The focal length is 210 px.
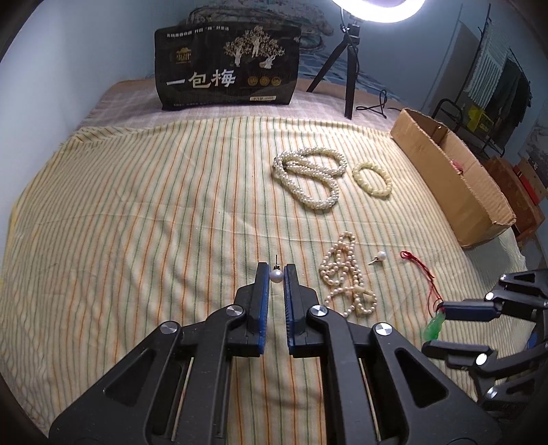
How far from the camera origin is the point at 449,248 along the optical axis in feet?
0.64

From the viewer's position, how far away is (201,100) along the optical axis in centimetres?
29.6

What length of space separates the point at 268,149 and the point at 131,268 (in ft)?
0.65

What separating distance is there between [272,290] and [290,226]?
6.0 cm

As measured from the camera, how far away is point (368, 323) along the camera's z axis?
0.456ft

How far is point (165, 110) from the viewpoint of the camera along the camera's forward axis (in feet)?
0.94

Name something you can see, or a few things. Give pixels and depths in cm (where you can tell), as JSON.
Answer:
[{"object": "pale yellow beaded bracelet", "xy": [373, 178]}, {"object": "open cardboard box", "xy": [451, 178], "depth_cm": 20.6}, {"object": "striped cloth", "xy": [136, 205], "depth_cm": 16.8}, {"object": "pearl stud earring", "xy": [275, 275]}]

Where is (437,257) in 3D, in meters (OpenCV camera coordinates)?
(0.186, 0.048, 0.185)

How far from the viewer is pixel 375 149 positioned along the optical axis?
0.29 m

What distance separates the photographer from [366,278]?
6.43 inches

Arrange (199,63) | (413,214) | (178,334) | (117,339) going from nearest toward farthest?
(178,334) < (117,339) < (413,214) < (199,63)

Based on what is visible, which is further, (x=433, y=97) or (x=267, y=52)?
(x=433, y=97)

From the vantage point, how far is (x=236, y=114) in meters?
0.29

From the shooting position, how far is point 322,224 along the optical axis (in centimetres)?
19.1

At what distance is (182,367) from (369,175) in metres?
0.27

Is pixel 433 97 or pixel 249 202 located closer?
pixel 249 202

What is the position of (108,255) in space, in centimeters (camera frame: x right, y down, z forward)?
(-13.9, 3.4, 13.5)

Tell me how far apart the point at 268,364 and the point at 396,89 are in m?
2.25
